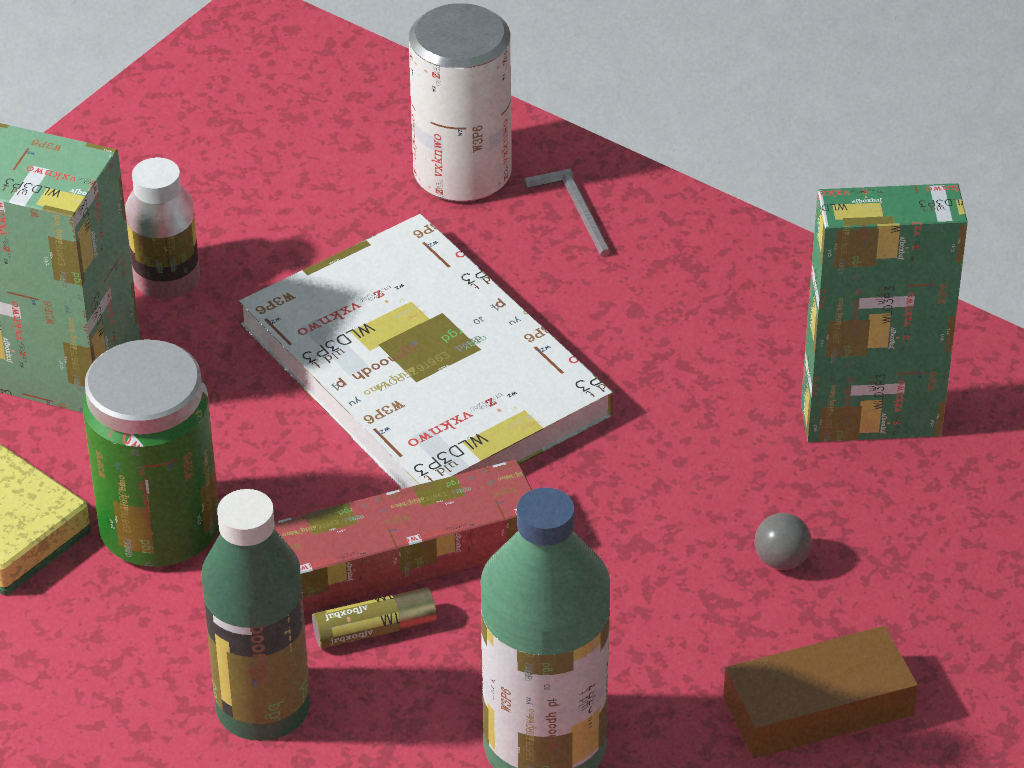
**What's the physical length of the block @ x=819, y=691, in metres?**
0.1

**Can you tell whether the block @ x=819, y=691 is broader than 0.12 m?**
no

